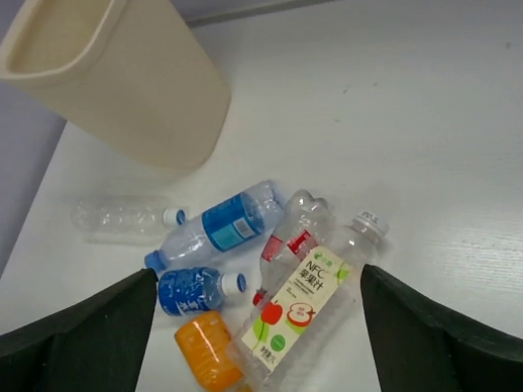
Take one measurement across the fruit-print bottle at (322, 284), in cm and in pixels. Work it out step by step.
Actual size ≈ 25.4 cm
Edge pixels: (249, 383), (375, 215)
Apparent size = √((375 − 249)² + (383 − 215)²) = 210 px
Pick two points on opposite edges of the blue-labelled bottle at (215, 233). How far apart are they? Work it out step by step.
Actual size ≈ 5.9 cm
Edge pixels: (204, 212), (225, 251)
Apparent size = √((225 − 204)² + (251 − 212)²) = 44 px
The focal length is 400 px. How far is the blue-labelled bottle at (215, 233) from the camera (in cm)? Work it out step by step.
Depth = focal length × actual size / apparent size = 400 × 5.9 / 44 = 53.6 cm
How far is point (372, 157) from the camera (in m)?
0.541
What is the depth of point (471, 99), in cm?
51.1
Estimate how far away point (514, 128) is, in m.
0.475
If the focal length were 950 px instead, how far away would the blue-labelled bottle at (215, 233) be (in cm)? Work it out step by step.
Depth = focal length × actual size / apparent size = 950 × 5.9 / 44 = 127.4 cm
